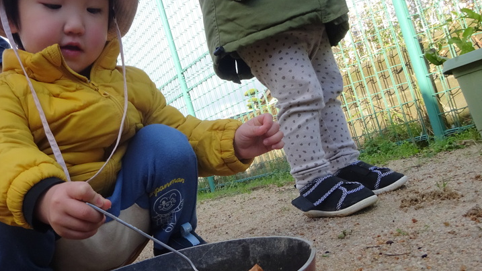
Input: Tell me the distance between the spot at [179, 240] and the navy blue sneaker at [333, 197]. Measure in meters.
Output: 0.270 m
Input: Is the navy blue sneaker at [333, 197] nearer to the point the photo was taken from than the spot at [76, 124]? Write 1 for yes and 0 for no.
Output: 0
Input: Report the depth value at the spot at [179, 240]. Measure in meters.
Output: 0.880 m
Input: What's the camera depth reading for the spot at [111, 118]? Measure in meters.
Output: 0.839 m
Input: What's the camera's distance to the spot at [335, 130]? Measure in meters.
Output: 1.118 m
